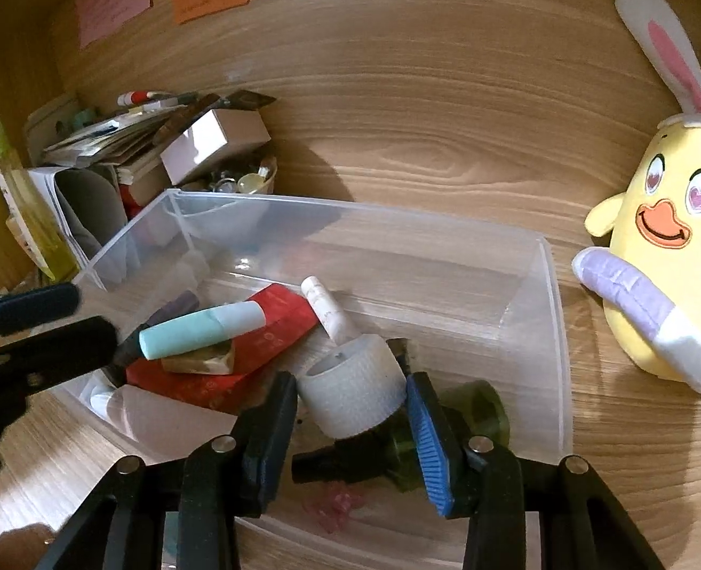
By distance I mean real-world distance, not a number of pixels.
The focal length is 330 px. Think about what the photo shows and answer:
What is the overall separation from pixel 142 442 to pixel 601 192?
0.373 m

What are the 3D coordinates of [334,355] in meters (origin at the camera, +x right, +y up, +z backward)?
(-0.006, -0.027, -0.127)

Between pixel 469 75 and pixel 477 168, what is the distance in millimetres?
80

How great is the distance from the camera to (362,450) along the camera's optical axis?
12.4 cm

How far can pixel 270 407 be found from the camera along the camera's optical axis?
9.3cm

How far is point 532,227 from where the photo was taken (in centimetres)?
26.7

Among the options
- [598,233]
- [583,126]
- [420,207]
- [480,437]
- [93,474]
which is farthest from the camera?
[420,207]

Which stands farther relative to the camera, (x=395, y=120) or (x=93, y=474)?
(x=395, y=120)

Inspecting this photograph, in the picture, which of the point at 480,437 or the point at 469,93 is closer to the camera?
the point at 480,437

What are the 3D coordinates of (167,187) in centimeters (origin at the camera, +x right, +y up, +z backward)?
(-17.2, 9.4, -26.8)

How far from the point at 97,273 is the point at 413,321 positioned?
20.9 cm

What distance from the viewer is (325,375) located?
109mm

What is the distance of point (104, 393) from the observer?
5.91 inches

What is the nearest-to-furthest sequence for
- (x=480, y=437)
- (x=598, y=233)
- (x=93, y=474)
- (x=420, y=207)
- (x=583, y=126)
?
(x=480, y=437) < (x=93, y=474) < (x=583, y=126) < (x=598, y=233) < (x=420, y=207)

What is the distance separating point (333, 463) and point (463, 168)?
0.793 ft

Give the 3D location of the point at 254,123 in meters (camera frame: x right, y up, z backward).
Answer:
(-0.085, 0.146, -0.264)

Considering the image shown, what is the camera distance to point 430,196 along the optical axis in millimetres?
284

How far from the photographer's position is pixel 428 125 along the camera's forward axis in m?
0.241

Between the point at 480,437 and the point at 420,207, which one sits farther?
the point at 420,207

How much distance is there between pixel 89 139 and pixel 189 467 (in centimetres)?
28.8

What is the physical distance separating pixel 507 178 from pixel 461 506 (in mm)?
259

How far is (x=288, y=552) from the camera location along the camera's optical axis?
0.117 meters

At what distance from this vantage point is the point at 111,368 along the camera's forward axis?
0.515ft
